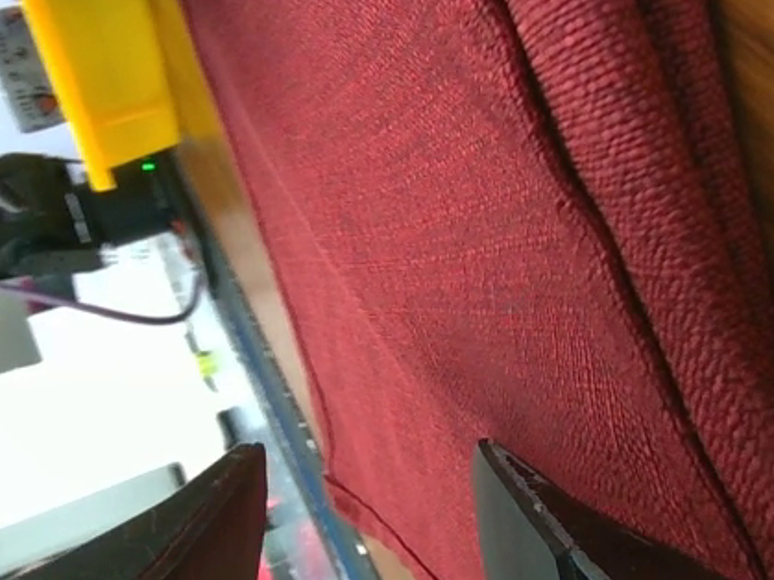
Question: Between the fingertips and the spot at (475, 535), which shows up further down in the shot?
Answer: the spot at (475, 535)

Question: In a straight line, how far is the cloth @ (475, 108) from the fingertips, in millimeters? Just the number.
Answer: 74

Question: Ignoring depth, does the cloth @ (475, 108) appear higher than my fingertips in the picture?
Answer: yes

